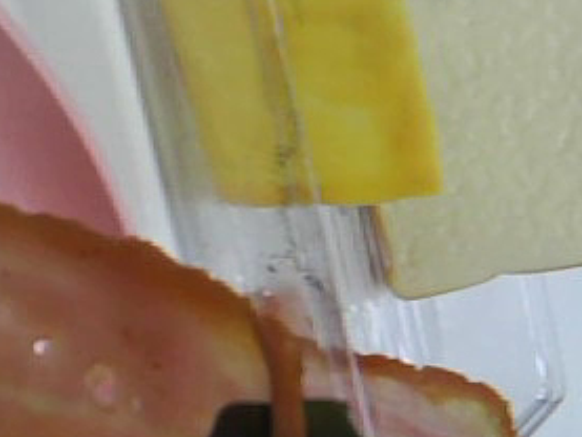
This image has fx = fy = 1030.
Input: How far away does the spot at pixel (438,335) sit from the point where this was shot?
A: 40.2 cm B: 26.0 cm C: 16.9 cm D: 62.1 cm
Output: A
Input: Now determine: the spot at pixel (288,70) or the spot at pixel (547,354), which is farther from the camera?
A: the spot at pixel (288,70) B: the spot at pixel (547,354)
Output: B
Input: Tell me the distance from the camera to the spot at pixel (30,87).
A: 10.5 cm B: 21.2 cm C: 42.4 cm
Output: B
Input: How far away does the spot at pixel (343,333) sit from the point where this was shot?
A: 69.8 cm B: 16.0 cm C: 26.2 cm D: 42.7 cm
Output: C
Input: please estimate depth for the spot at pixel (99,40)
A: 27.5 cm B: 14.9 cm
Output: A
